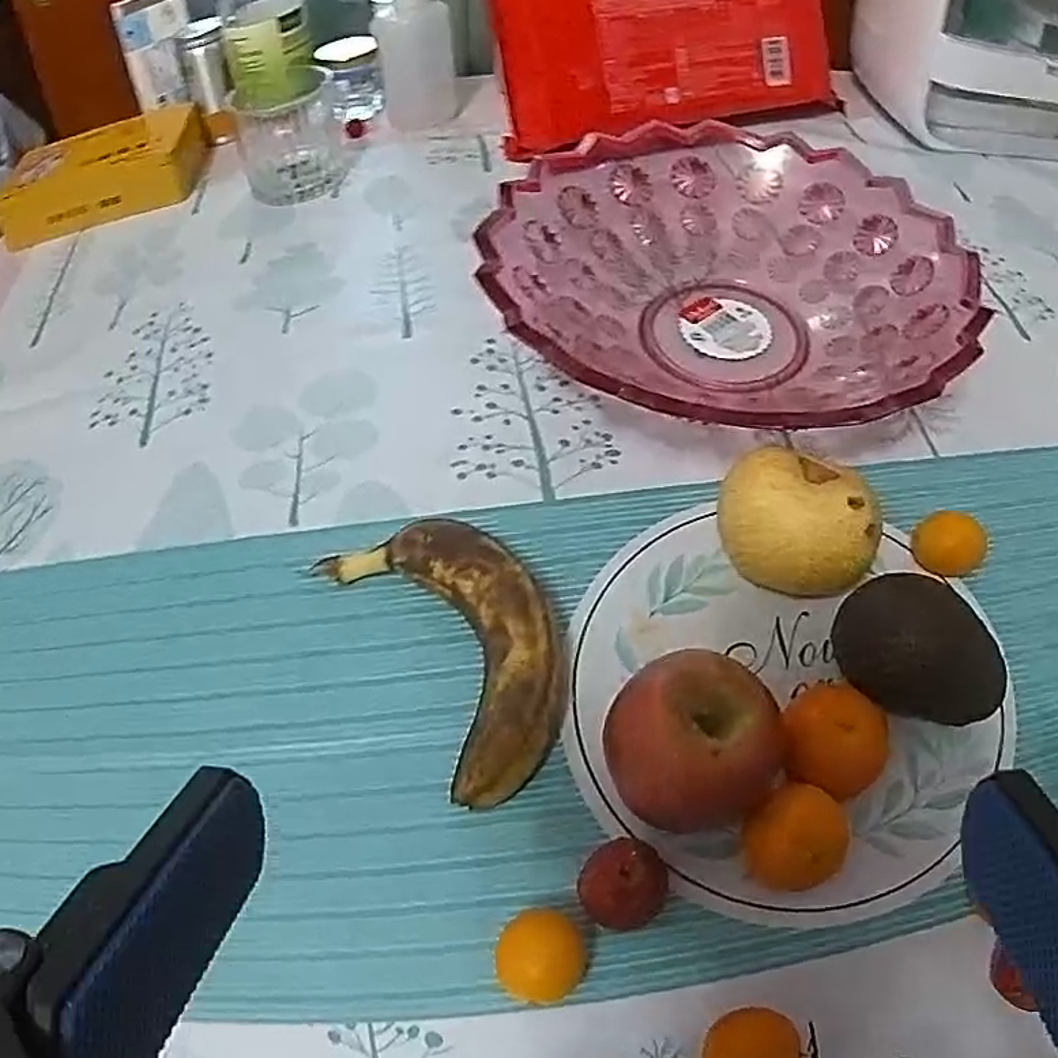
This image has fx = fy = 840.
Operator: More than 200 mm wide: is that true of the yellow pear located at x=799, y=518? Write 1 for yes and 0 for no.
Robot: 0
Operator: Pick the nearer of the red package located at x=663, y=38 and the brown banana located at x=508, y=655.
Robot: It looks like the brown banana is nearer.
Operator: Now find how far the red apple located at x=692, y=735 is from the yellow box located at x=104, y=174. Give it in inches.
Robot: ~24 in
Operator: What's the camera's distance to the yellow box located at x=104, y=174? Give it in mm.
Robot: 540 mm, roughly.
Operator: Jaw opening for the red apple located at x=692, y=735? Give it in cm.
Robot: Around 7 cm across.
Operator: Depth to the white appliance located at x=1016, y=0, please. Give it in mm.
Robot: Somewhere near 502 mm.
